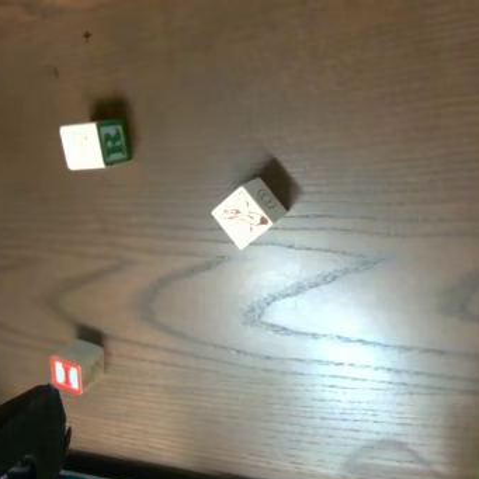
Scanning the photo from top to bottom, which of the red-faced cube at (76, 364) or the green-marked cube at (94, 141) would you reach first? The green-marked cube
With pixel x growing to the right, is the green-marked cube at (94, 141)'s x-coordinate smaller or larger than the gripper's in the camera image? Smaller
